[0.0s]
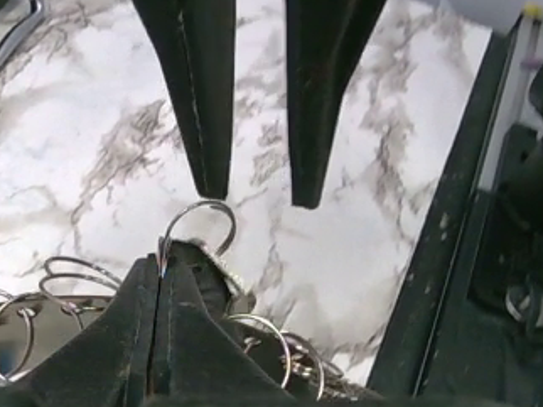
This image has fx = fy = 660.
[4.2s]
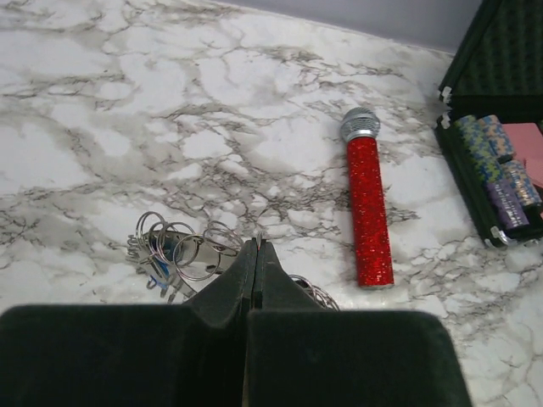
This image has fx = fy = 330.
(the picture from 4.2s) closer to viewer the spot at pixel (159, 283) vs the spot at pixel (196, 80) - The spot at pixel (159, 283).
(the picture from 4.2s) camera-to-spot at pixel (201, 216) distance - 364mm.
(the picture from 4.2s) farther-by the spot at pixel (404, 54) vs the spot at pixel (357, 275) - 180mm.
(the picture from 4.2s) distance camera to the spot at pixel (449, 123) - 478mm.
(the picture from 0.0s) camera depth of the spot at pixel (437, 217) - 480mm.
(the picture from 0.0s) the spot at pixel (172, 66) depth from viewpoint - 133mm.
